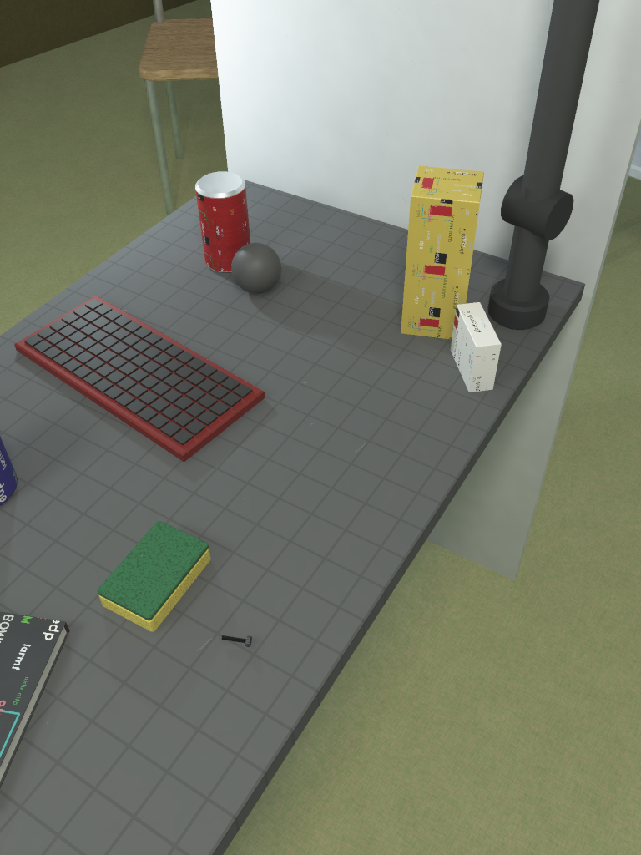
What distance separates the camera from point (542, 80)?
2.738 ft

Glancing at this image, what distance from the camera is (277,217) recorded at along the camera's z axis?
123.1 cm

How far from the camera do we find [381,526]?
0.813 metres

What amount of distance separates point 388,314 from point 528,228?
0.211 m

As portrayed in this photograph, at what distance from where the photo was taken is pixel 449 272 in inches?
37.43

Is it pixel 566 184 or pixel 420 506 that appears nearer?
pixel 420 506

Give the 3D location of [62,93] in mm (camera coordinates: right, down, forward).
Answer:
(-1052, -1358, 3301)

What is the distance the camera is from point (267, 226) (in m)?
1.213

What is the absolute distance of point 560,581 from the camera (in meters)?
1.618

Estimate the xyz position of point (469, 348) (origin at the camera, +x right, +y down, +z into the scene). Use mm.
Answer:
(170, -90, 926)

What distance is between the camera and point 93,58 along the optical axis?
3558mm

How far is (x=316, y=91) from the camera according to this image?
116.2 centimetres

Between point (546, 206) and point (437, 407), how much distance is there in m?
0.255

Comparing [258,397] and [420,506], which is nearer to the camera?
[420,506]

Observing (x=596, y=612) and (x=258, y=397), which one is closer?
(x=258, y=397)

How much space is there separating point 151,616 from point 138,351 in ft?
1.256

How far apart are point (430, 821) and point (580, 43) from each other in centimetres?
113.1
